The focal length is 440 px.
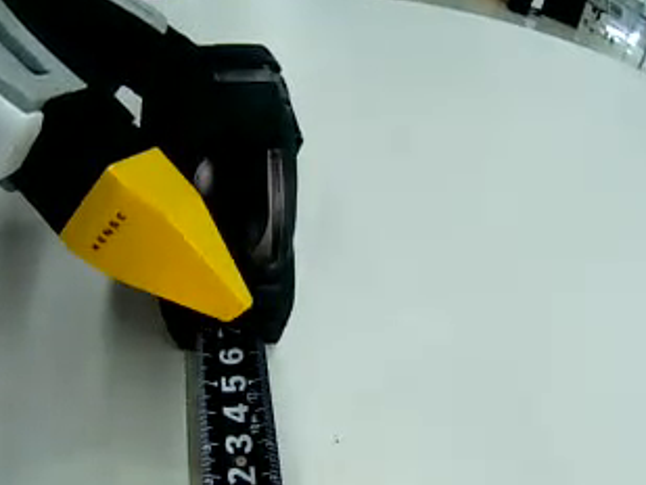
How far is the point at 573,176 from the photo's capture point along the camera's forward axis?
277 millimetres

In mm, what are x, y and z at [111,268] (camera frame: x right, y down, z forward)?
(-52, 6, 100)

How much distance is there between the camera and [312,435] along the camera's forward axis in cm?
13.5

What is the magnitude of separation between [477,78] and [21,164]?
1.182ft

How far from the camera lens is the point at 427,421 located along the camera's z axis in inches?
5.70

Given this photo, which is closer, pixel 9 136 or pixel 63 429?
pixel 9 136

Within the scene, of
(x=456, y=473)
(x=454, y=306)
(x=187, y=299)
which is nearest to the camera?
(x=187, y=299)

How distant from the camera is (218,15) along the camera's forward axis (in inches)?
14.94

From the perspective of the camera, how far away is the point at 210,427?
0.381 ft

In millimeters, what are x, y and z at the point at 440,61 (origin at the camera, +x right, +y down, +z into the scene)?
(109, -161, 364)

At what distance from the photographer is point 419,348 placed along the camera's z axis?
6.47 inches

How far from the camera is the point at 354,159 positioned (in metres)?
0.24

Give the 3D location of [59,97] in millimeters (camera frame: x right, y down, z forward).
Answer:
(-59, -37, 87)

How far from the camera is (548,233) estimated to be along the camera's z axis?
8.96 inches

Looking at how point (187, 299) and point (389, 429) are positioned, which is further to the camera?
point (389, 429)

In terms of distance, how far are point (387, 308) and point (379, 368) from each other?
0.03 m

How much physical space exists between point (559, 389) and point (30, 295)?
0.738 ft

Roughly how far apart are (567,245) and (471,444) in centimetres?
13.7

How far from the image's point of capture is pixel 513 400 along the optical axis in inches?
6.10

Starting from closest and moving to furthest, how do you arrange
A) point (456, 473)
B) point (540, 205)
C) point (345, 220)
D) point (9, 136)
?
point (9, 136)
point (456, 473)
point (345, 220)
point (540, 205)

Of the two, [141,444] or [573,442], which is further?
[573,442]

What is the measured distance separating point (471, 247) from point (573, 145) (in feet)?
0.61
